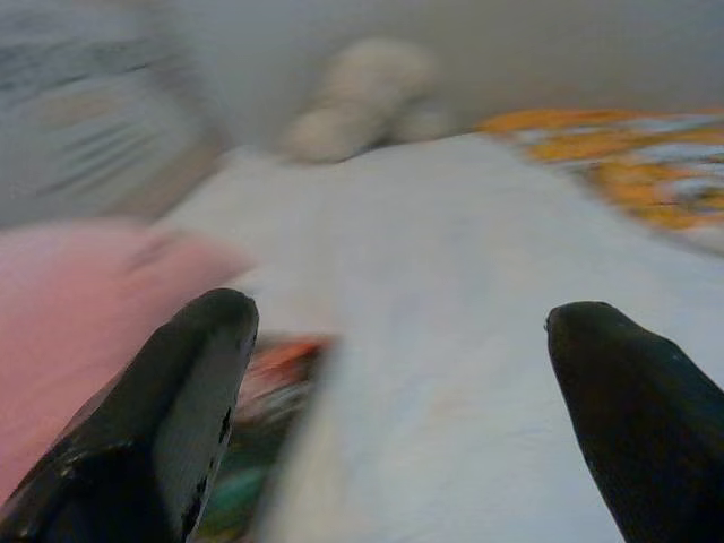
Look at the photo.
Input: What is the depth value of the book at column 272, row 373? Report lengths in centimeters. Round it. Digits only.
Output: 39
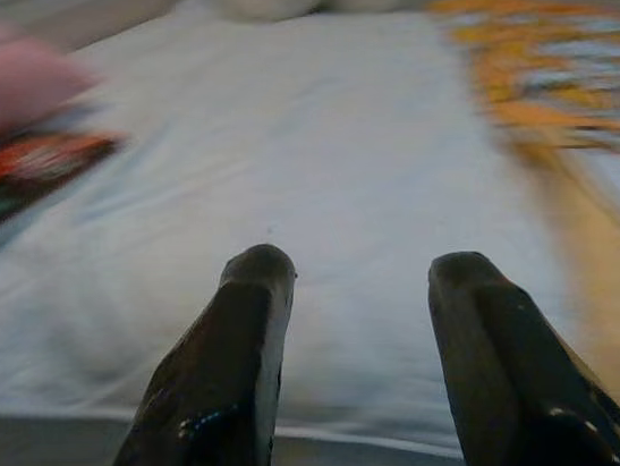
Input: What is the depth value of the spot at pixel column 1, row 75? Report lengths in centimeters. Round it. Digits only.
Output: 52
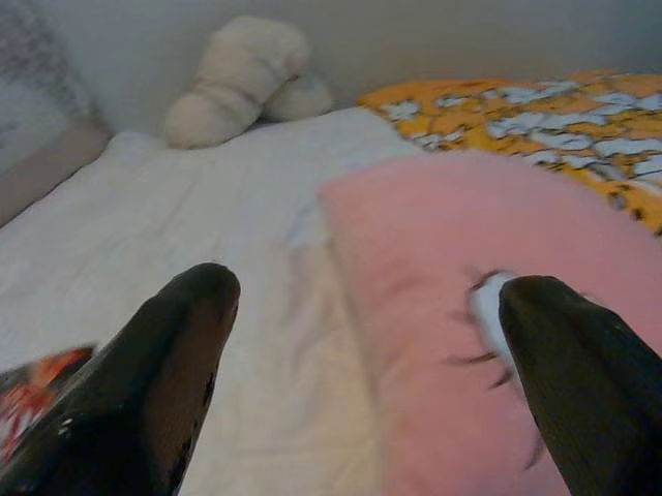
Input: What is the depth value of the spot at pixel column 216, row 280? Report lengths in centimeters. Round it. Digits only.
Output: 10
